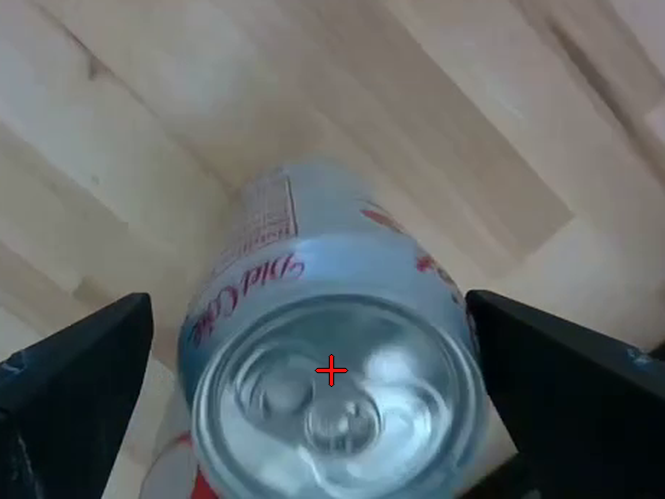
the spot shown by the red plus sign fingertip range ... 26 millimetres
